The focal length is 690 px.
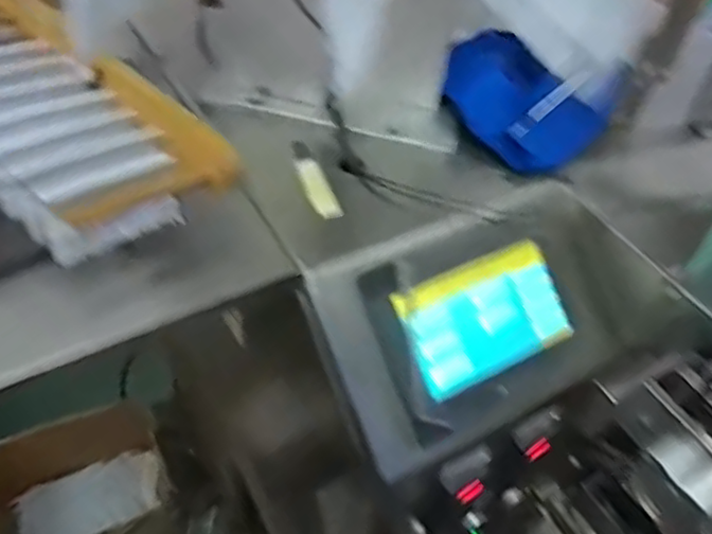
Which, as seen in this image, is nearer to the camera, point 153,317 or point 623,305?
point 153,317

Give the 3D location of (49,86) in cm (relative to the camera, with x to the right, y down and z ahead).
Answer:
(-21.1, -12.6, 47.3)

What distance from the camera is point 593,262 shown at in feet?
2.092

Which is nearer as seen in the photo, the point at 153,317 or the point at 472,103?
the point at 153,317

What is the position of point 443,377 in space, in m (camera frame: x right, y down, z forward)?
(0.072, 0.087, 0.571)

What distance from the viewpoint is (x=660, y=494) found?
0.684 metres

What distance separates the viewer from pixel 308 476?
4.413 feet

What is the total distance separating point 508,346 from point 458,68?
0.291 metres

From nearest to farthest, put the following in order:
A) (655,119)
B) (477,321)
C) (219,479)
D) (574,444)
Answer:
(477,321), (655,119), (574,444), (219,479)

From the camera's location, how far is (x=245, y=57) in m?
0.663

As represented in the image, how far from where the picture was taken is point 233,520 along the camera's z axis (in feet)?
4.592

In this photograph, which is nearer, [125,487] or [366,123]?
[366,123]

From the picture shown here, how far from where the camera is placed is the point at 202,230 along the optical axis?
55.4 cm

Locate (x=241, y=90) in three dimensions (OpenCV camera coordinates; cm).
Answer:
(-11.3, -17.7, 67.8)

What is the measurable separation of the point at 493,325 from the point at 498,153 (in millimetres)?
167

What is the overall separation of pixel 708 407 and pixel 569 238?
24.8 cm

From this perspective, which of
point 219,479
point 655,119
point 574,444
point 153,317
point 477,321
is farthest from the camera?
point 219,479

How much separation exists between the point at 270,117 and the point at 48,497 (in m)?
1.122

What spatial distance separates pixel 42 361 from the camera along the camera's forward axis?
483 millimetres

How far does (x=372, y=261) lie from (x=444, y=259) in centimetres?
7.2

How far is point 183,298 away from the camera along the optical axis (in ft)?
1.739

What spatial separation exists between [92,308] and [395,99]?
325 millimetres

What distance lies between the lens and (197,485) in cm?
148.7
